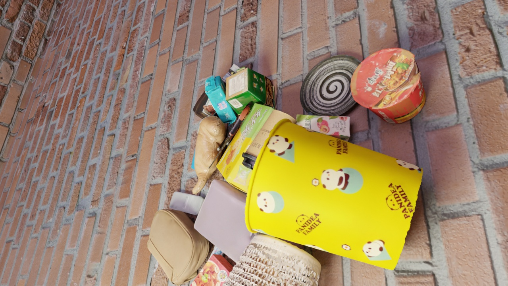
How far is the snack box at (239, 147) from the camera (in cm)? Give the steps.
Endpoints: (258, 103), (231, 185)
True size ≈ 21.7 cm
Size in pixels = √((258 − 231)² + (185 − 103)²) = 86 px
Focal length ≈ 360 px
Depth = focal length × true size ÷ size in pixels = 360 × 21.7 ÷ 86 = 90.8 cm
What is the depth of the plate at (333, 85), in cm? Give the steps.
Endpoints: (300, 101), (355, 101)
True size ≈ 13.8 cm
Size in pixels = 355 − 300 = 55 px
Depth = focal length × true size ÷ size in pixels = 360 × 13.8 ÷ 55 = 90.3 cm
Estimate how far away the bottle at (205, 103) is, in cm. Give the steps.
Endpoints: (232, 64), (206, 116)
True size ≈ 18.1 cm
Size in pixels = √((232 − 206)² + (116 − 64)²) = 58 px
Depth = focal length × true size ÷ size in pixels = 360 × 18.1 ÷ 58 = 112.3 cm
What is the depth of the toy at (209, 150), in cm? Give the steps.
Endpoints: (214, 115), (196, 194)
True size ≈ 23.1 cm
Size in pixels = √((214 − 196)² + (194 − 115)²) = 81 px
Depth = focal length × true size ÷ size in pixels = 360 × 23.1 ÷ 81 = 102.7 cm
